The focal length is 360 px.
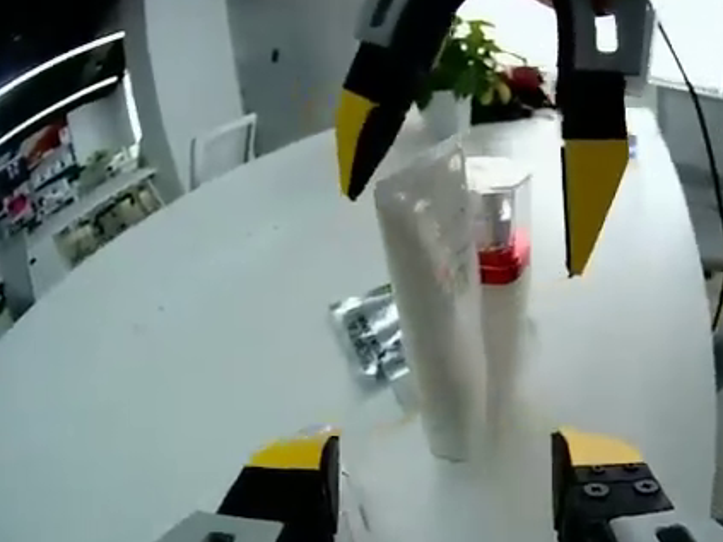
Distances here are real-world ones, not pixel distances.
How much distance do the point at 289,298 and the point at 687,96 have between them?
155.6 cm

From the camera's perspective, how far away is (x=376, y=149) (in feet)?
0.49

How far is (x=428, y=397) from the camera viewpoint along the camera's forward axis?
0.14 m

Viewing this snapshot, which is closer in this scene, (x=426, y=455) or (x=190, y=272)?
(x=426, y=455)

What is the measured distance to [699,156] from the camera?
0.90 meters

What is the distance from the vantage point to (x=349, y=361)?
0.30 metres

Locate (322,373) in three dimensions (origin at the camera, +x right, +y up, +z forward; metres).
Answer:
(-0.034, -0.084, 0.291)

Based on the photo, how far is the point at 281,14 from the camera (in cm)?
243.0

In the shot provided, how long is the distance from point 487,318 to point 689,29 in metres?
2.37

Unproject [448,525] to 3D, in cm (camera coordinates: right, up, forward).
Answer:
(4.2, -14.5, 16.5)

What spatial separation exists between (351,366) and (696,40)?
7.922 feet

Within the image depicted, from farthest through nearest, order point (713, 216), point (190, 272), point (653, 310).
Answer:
point (713, 216) → point (190, 272) → point (653, 310)

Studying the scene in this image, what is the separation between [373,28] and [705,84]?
7.784ft

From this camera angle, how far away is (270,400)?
0.28m

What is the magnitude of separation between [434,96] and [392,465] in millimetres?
842

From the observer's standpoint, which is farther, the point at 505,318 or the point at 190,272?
the point at 190,272

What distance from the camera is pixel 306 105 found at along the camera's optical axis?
2.78 meters

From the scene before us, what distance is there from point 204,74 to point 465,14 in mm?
1843

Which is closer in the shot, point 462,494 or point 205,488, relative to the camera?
point 462,494

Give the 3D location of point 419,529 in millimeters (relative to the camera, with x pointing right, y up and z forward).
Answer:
(26, -148, 168)

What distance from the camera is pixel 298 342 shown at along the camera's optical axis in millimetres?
330

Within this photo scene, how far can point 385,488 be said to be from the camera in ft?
0.64

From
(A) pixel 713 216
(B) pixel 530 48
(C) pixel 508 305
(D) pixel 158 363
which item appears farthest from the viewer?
(B) pixel 530 48
